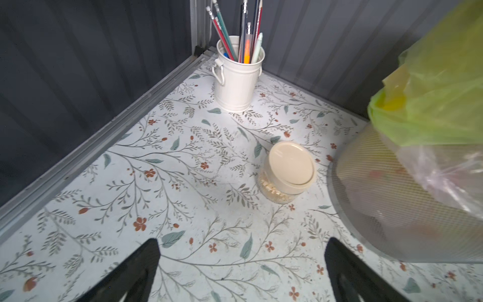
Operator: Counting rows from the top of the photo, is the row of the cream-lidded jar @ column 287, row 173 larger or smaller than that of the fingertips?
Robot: smaller
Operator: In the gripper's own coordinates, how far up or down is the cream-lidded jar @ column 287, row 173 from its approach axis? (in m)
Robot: 0.053 down
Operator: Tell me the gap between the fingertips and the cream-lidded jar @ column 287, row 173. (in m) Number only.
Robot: 0.172
